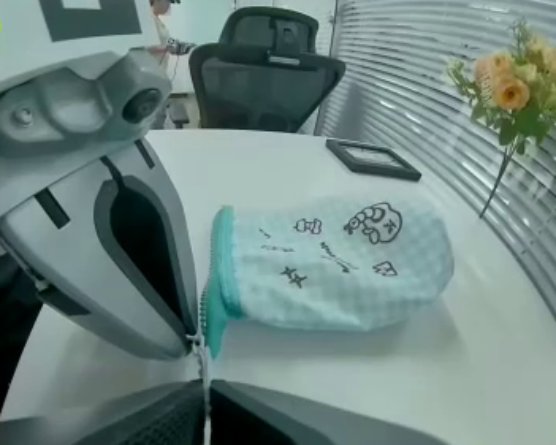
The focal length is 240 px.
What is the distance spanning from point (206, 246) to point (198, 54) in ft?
2.253

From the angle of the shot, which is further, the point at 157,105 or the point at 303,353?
the point at 303,353

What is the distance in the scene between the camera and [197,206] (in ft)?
0.843

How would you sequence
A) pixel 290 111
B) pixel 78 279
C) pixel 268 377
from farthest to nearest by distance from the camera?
pixel 290 111, pixel 268 377, pixel 78 279

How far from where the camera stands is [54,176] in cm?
6.7

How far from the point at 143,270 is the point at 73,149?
7.0 cm

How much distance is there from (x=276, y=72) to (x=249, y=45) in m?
0.124

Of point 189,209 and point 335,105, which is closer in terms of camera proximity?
point 189,209

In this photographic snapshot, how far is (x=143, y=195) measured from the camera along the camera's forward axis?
10.5 centimetres

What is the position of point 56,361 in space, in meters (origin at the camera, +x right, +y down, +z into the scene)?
(-0.137, 0.087, 0.093)

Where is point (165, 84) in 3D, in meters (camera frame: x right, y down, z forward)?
(-0.047, -0.066, 0.097)

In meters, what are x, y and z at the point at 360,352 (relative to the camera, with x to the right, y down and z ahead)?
(0.062, 0.088, 0.157)

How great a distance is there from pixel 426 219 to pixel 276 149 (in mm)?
318

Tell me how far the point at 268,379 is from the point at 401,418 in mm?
95

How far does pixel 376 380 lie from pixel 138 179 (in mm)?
191

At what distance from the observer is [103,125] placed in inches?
3.25

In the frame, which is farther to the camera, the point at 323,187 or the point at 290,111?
the point at 290,111

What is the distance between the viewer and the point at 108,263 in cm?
8.1

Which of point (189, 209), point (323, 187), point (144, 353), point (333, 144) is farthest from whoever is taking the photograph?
point (333, 144)

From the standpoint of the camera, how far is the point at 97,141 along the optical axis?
0.284ft

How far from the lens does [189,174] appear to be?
313mm

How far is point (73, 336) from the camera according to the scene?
11.0 cm

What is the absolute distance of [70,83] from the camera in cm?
6.5
